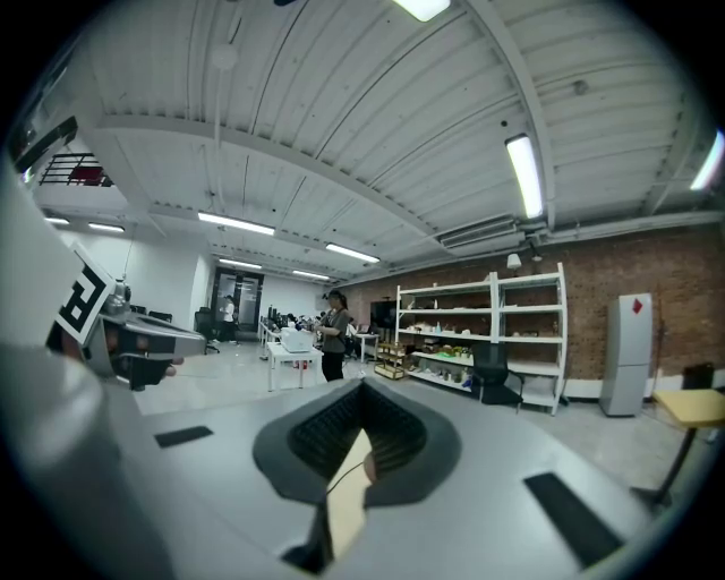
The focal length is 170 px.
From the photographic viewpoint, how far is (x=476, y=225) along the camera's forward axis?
230.1cm

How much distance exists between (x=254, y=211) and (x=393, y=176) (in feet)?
7.578

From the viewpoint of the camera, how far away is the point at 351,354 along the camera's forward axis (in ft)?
16.958

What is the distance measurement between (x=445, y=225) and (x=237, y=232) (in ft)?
13.838

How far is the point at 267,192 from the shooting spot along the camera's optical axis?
6.614ft

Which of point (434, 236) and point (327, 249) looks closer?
point (434, 236)

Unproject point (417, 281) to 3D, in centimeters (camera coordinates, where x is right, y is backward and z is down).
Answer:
(133.2, -410.9, -27.8)

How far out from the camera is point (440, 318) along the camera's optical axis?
3.384 metres

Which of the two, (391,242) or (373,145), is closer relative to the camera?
(373,145)

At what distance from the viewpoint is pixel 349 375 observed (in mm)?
3337

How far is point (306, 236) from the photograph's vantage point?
342.3cm

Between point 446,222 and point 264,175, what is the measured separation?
9.126 feet

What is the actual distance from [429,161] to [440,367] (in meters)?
3.280

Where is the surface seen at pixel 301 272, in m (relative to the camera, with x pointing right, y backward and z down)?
(-1.938, -5.167, -0.638)

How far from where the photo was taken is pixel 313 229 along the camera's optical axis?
10.277ft

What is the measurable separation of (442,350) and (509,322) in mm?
1290

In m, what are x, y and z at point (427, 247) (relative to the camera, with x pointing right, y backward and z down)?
(1.419, -3.587, -1.003)

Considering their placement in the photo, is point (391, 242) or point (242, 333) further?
point (242, 333)

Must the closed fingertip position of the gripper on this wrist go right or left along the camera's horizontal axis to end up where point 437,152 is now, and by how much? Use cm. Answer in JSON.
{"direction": "right", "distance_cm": 74.7}

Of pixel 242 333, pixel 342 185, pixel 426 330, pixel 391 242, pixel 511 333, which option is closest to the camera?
pixel 342 185

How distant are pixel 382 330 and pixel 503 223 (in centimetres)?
360.9

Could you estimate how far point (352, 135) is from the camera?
1259mm

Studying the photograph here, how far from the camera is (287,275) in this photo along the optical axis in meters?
5.391

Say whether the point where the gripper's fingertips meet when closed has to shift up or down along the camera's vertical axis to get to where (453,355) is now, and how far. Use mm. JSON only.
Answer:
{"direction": "down", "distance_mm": 1057}

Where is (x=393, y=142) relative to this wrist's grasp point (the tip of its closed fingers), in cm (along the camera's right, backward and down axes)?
(29.4, -120.1, -149.3)

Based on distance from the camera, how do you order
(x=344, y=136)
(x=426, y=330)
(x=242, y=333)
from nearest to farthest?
1. (x=344, y=136)
2. (x=426, y=330)
3. (x=242, y=333)

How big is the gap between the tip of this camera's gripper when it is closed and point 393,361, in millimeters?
4004
